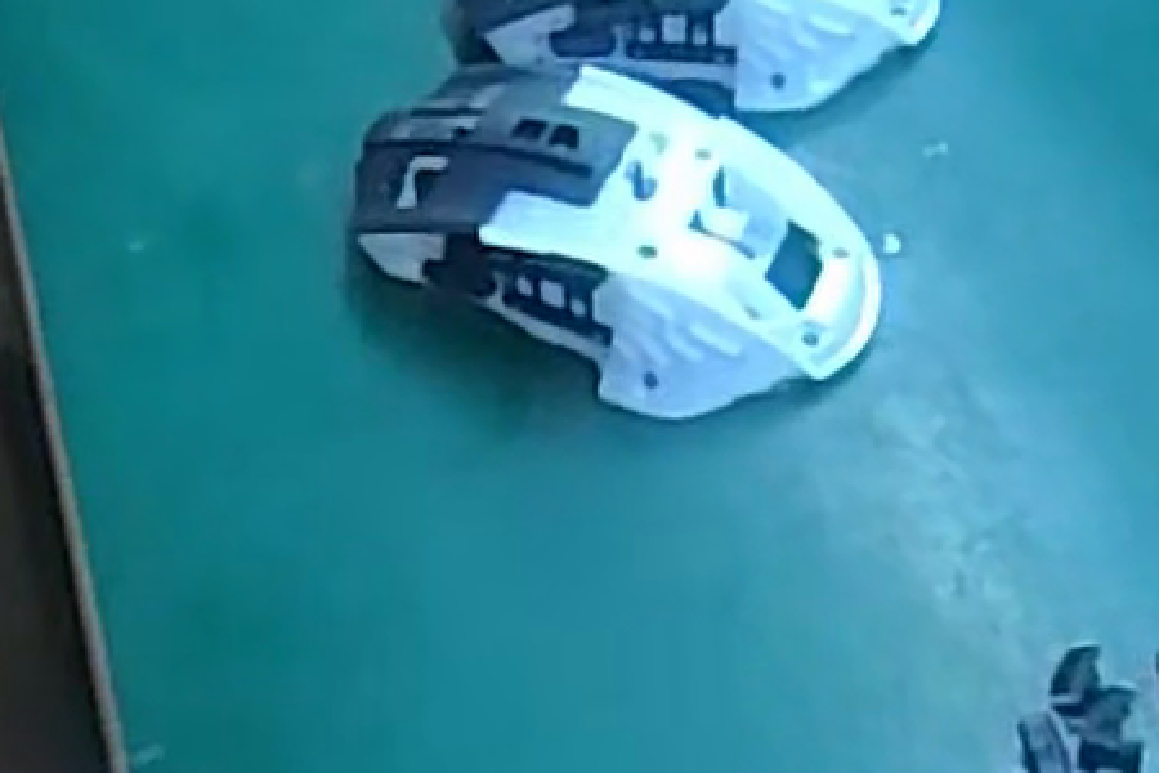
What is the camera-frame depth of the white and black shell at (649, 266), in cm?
41.4
